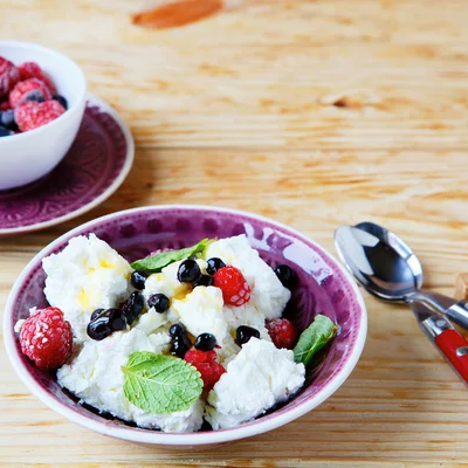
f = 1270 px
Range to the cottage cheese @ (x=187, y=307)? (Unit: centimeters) The cottage cheese @ (x=187, y=307) sits about 60.5 centimeters away.
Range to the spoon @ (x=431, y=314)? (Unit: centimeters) The spoon @ (x=431, y=314) sits about 67.6 centimeters away.
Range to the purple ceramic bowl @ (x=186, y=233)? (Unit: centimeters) The purple ceramic bowl @ (x=186, y=233) sits about 68.5 centimeters away.
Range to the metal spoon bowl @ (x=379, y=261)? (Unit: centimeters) The metal spoon bowl @ (x=379, y=261) sits about 71.3 centimeters away.
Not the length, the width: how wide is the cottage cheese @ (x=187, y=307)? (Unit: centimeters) I'd say 12.6 centimeters.
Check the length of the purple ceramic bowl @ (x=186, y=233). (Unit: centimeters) I'd guess 18.4 centimeters.
